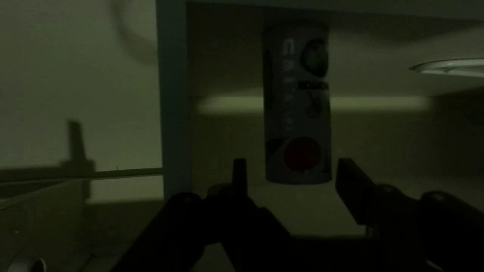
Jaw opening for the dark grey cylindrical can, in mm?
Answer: Roughly 38 millimetres
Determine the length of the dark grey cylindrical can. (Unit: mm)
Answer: Roughly 89 millimetres
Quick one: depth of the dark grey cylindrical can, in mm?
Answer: Roughly 152 millimetres
